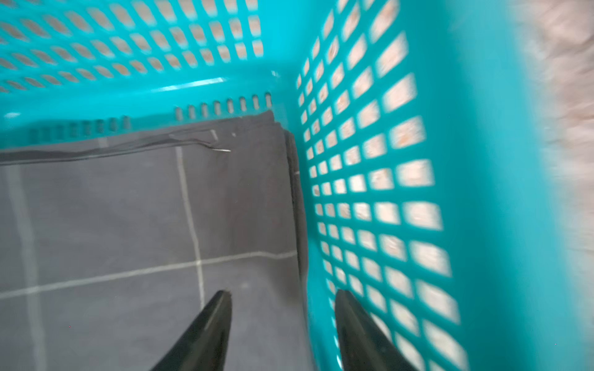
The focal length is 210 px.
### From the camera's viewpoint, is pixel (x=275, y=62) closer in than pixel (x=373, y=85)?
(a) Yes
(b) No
(b)

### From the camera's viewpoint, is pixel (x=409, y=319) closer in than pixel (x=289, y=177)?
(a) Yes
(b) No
(a)

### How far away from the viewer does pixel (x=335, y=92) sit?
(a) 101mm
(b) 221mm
(a)

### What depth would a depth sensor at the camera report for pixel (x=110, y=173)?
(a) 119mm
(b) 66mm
(a)

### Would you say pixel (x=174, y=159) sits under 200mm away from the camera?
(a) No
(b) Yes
(b)

